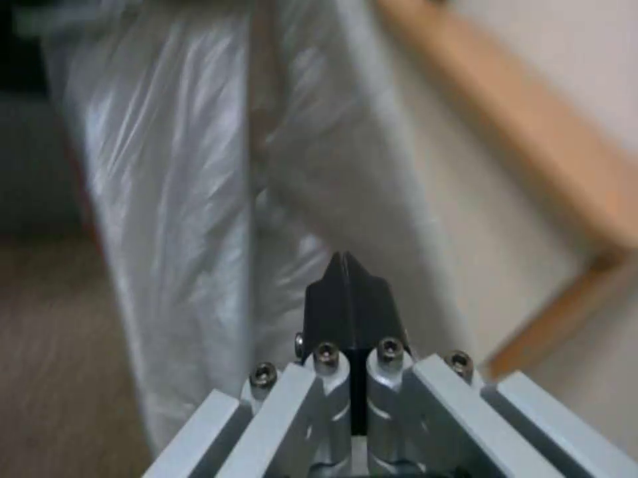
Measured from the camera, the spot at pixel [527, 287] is 26.9 cm away.
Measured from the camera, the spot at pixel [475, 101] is 28.1 cm away.
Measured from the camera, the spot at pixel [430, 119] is 33.0 cm away.
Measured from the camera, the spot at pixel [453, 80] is 29.2 cm away.
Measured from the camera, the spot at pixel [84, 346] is 49.4 cm away.
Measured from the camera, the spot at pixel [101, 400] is 46.7 cm away.
